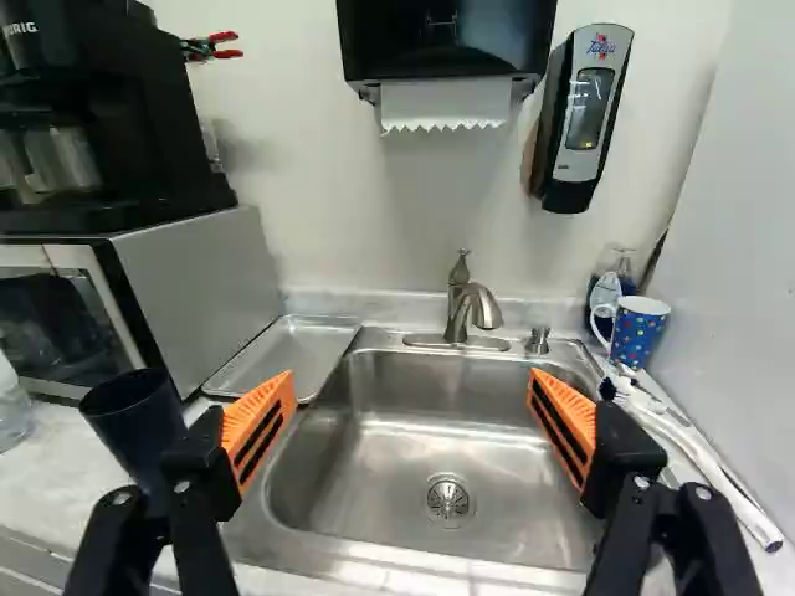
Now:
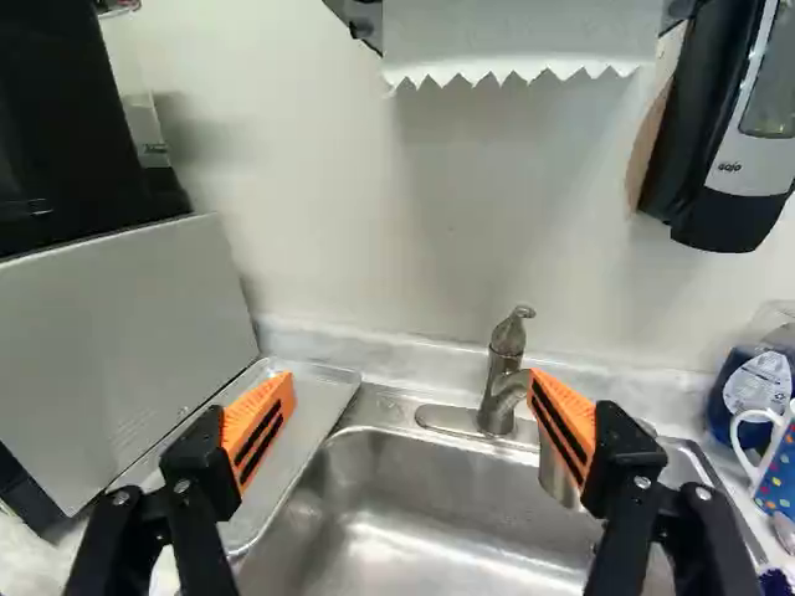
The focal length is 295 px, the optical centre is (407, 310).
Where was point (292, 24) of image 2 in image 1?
[309, 77]
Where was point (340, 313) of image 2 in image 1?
[341, 277]
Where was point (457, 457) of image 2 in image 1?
[435, 360]
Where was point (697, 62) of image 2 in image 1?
[545, 111]
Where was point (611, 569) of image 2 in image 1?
on the gripper
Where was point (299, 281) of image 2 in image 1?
[310, 255]
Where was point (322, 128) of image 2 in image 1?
[329, 145]
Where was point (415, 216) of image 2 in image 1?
[394, 203]
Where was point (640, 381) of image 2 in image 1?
[544, 305]
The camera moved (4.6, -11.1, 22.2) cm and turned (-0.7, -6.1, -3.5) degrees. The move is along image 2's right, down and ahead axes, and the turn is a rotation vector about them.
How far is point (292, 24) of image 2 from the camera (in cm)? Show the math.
In image 1: (309, 77)
Lens distortion: too large to triangulate
Estimated depth ≈ 38.2 cm
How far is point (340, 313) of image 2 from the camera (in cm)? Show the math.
In image 1: (341, 277)
Lens distortion: small
With the camera's turn undone = (341, 277) rotated by (0.7, 6.1, 3.5) degrees = (375, 271)
Disparity in y = 271 − 313 = -42 px
Pixels from centre = 271 − 310 = -39 px
Depth = (focal length × move down − pixels from centre × move ahead) / disparity = (295 × (-11.1) − (-39) × 22.2) / (-42) = (-3274.5 − (-865.8)) / (-42) = -2408.7 / (-42) = 57.3 cm
